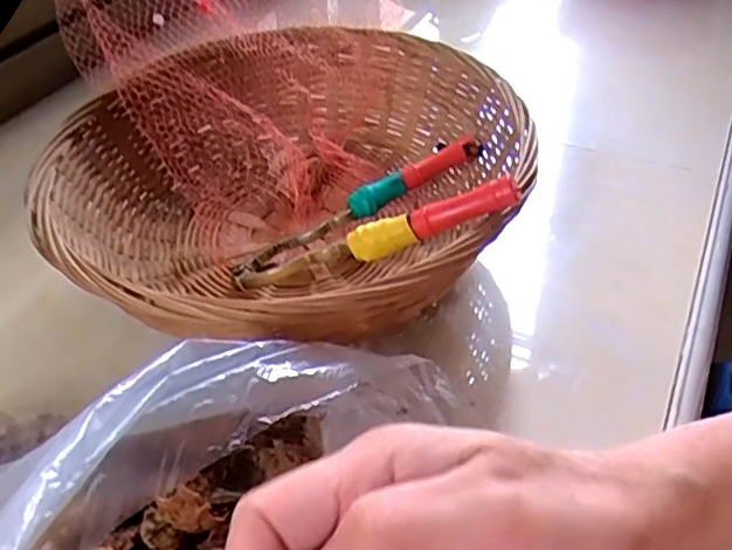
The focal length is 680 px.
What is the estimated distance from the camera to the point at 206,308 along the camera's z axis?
0.916 feet

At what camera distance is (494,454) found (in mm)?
181

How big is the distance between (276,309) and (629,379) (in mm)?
187

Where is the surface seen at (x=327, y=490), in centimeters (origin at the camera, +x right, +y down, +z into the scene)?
(-1.0, 5.8, 18.3)

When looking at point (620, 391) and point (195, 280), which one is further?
point (195, 280)

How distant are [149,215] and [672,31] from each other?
0.790 meters

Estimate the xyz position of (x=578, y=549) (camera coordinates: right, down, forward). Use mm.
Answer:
(52, 67, 167)

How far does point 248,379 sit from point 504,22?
1.081 metres

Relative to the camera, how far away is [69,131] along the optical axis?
1.313 feet

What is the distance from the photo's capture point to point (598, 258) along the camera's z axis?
404 millimetres

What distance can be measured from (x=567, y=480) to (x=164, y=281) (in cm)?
27.3

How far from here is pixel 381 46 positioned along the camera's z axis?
0.462 meters

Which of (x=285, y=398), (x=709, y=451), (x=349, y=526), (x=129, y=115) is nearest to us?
(x=349, y=526)

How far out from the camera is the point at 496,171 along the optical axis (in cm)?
39.9

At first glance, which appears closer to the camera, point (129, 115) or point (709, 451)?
point (709, 451)

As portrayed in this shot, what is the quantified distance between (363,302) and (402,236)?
2.22 inches

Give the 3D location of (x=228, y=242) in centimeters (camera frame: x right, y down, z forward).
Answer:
(-8.5, -2.0, 42.0)

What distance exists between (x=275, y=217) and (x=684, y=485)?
0.967 feet

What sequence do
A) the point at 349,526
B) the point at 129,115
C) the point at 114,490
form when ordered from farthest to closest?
the point at 129,115 > the point at 114,490 > the point at 349,526

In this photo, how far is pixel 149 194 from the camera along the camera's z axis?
443mm

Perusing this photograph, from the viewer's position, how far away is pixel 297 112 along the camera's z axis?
1.623 feet

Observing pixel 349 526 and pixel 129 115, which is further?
pixel 129 115

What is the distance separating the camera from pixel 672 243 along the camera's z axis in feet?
1.356
